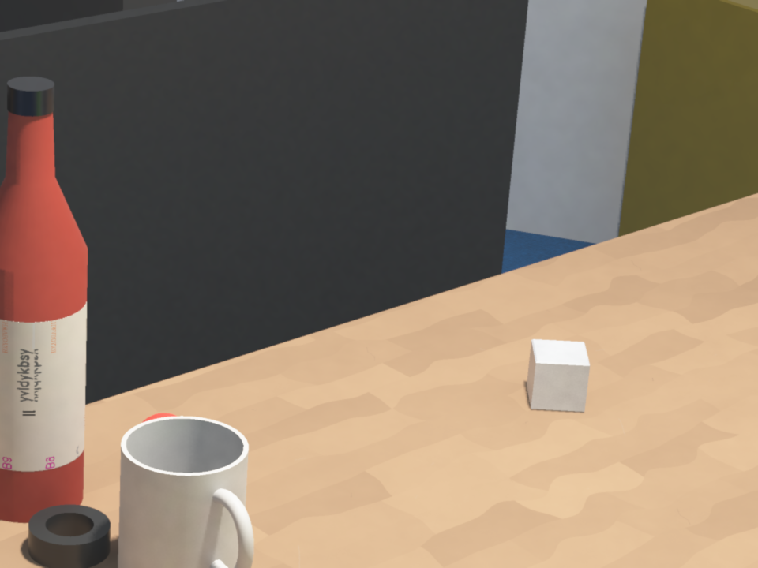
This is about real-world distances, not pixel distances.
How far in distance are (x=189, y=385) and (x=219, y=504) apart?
1.043ft

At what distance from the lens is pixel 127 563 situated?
1406 millimetres

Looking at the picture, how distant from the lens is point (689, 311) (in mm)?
1891

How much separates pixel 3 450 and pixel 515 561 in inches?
13.91

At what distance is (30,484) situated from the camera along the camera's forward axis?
4.810 ft

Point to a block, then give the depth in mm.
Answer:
[557, 375], 1679 mm

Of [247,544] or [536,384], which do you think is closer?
[247,544]

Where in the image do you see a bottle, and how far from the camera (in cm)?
(39, 317), 141.9 cm

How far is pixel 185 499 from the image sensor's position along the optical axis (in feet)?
4.493

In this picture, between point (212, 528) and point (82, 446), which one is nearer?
point (212, 528)

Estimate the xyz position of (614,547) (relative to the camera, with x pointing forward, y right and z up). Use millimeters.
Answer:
(1502, 163, -182)

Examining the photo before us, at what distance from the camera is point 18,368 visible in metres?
1.431

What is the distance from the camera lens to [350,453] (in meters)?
1.604

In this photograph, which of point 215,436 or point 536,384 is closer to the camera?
point 215,436

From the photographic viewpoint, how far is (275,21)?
2128 mm

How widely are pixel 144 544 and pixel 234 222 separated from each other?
0.825 meters

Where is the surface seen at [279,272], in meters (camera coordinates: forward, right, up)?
(2.250, -0.103, 0.012)

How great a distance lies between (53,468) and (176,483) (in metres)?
0.139

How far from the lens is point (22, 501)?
4.824ft
